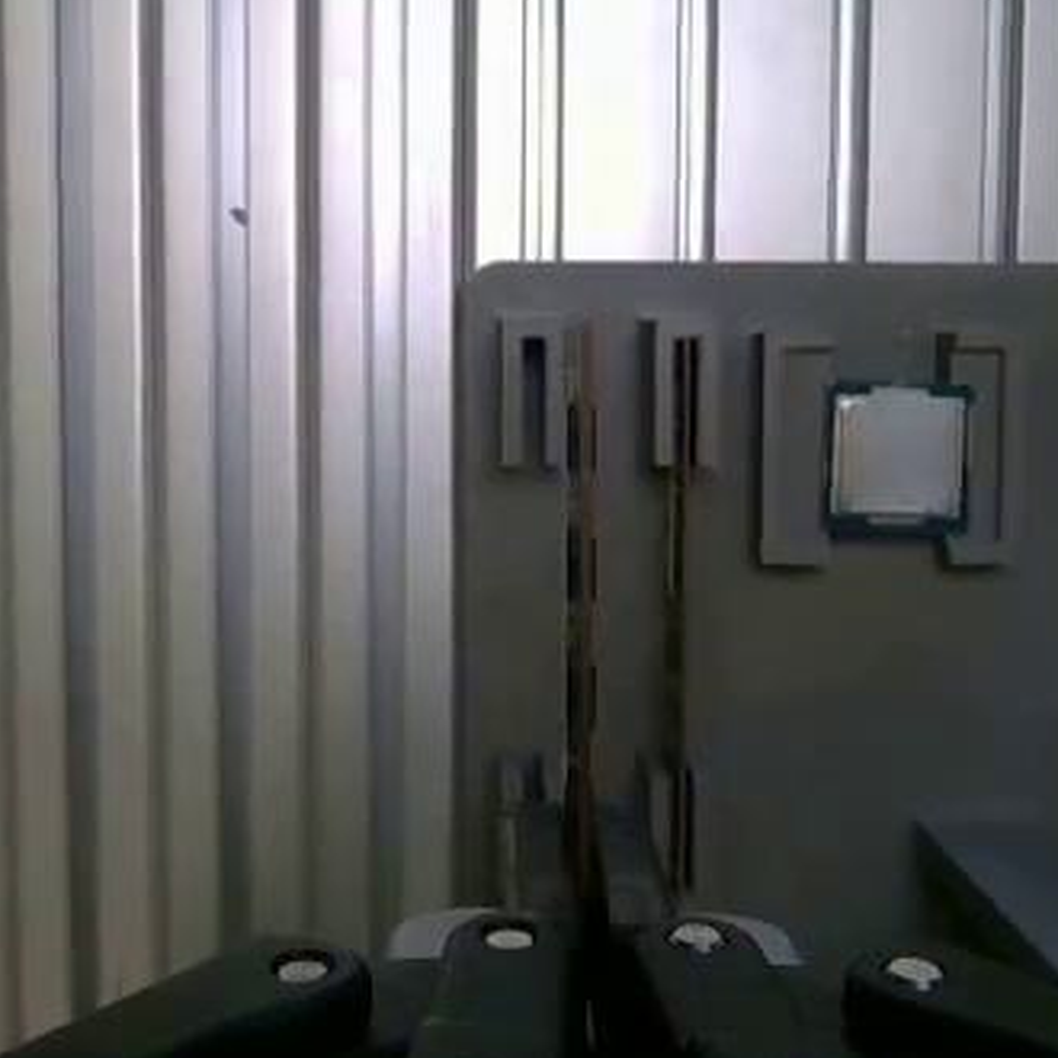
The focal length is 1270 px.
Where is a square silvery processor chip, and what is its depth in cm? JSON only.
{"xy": [899, 434], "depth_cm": 30.7}
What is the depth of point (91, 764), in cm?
33.0
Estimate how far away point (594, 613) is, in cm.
31.9
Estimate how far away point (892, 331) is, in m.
0.315
